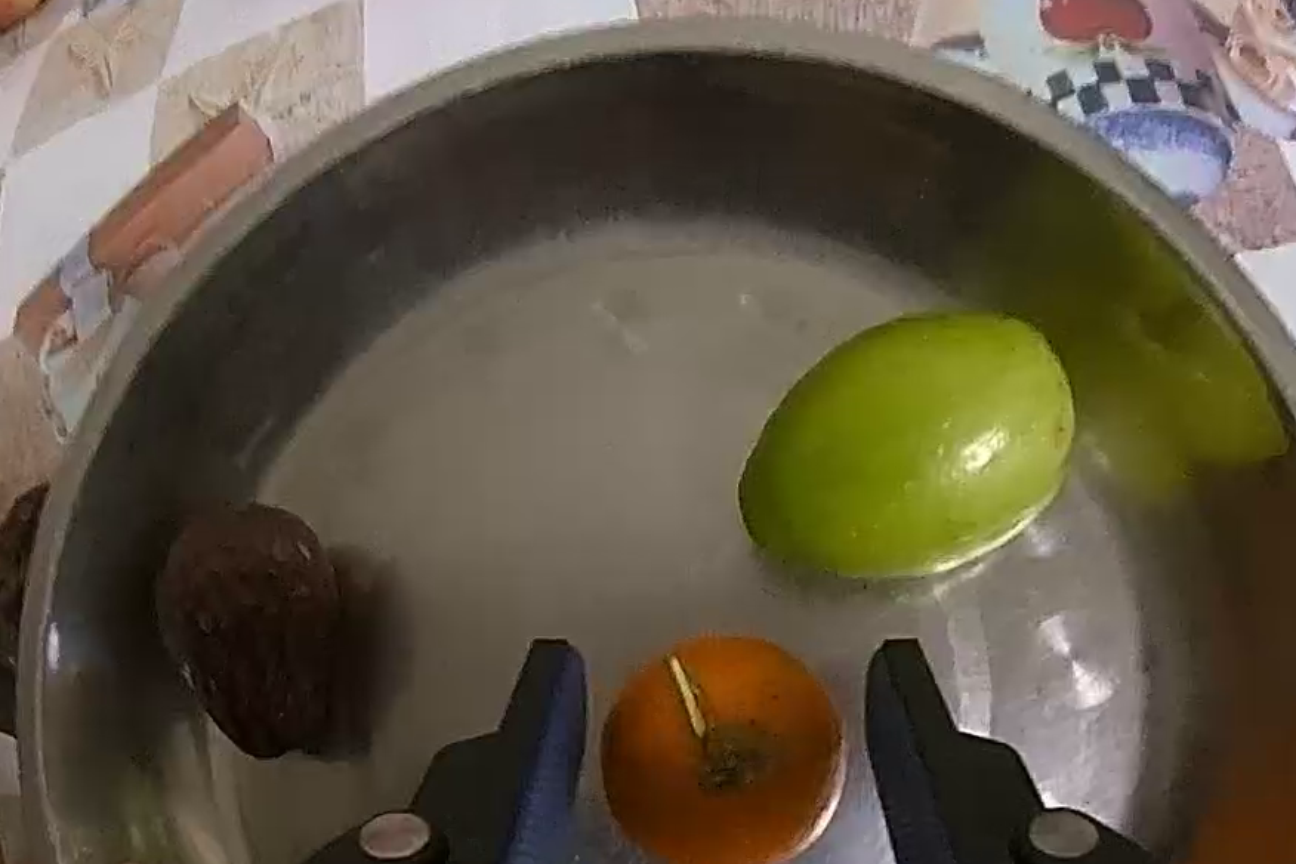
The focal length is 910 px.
<question>If a finger tracing straight across the picture must touch the wrinkled dark fruit located at (249, 602) before the orange located at (734, 802), does it start from the right or left?</question>
<answer>left</answer>
<question>Were the wrinkled dark fruit located at (249, 602) swapped with the orange located at (734, 802), would the wrinkled dark fruit located at (249, 602) move toward the right side of the frame?</question>
<answer>yes</answer>
<question>Which half of the photo would you search to find the green fruit located at (915, 449), right or left?</question>
<answer>right</answer>
